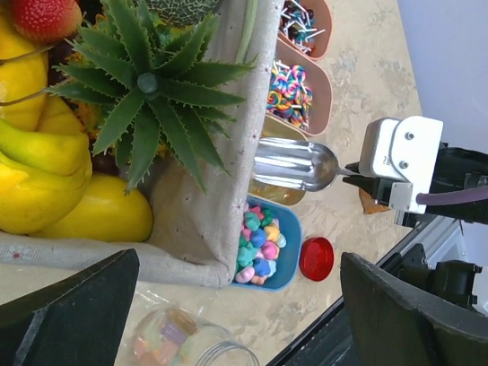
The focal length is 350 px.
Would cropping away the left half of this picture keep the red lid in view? yes
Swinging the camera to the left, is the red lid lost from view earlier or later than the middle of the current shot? earlier
